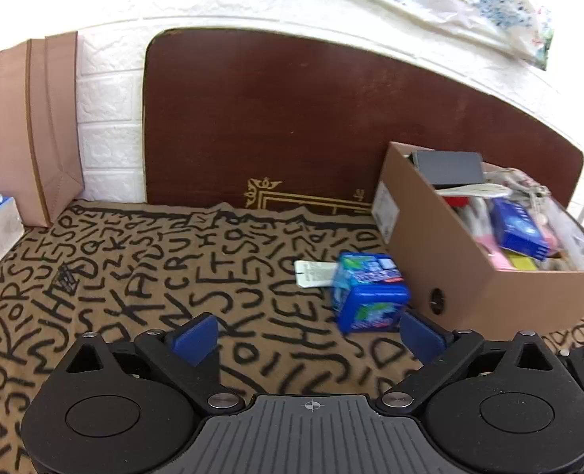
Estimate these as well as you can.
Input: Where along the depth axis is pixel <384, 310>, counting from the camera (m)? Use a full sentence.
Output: In camera coordinates, pixel <384, 310> has a depth of 0.241 m.
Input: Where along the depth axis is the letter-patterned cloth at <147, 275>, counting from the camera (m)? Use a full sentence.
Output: In camera coordinates, the letter-patterned cloth at <147, 275> has a depth of 0.275 m.
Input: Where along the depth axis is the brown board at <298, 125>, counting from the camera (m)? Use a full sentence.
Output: In camera coordinates, the brown board at <298, 125> has a depth of 0.374 m.
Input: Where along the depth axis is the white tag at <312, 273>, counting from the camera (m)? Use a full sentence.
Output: In camera coordinates, the white tag at <312, 273> has a depth of 0.310 m.
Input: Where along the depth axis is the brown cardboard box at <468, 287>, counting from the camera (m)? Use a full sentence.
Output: In camera coordinates, the brown cardboard box at <468, 287> has a depth of 0.205 m.
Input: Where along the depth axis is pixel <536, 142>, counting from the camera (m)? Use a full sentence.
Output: In camera coordinates, pixel <536, 142> has a depth of 0.386 m.
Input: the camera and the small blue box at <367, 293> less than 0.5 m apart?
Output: yes
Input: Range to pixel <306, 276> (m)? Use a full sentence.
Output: Relative to the camera, pixel <306, 276> sits at a depth of 0.306 m.
